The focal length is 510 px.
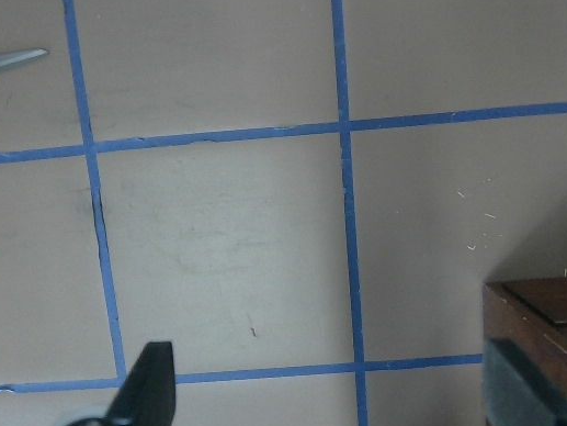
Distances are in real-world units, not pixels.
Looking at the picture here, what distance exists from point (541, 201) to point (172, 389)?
433 millimetres

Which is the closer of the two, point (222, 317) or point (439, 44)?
point (439, 44)

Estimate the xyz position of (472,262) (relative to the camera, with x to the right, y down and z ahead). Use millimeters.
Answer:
(181, 48, 485)

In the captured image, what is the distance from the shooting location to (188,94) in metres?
0.474

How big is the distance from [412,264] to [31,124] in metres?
0.387

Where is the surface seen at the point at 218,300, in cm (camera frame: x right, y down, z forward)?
(-6.3, 8.5, 49.9)

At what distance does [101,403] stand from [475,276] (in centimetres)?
39.1

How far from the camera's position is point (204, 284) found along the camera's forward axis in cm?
49.7

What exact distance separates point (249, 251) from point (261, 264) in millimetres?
17

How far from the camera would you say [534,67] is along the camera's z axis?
45.9 centimetres

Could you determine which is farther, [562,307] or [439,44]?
[439,44]

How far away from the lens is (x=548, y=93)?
462 mm

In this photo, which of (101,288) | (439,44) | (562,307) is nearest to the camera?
(562,307)

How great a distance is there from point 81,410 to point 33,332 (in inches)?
3.64

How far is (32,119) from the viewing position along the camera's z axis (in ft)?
1.574

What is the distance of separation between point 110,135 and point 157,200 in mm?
75

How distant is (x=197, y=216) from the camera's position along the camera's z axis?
0.488 metres

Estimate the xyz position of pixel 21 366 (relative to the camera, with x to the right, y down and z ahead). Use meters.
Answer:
(-0.262, 0.153, 0.510)

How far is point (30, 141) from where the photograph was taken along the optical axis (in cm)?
48.3

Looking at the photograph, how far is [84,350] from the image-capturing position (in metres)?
0.507

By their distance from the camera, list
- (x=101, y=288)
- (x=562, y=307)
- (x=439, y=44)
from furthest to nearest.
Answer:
(x=101, y=288), (x=439, y=44), (x=562, y=307)

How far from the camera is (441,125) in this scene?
46.8 centimetres

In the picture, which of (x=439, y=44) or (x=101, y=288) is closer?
(x=439, y=44)
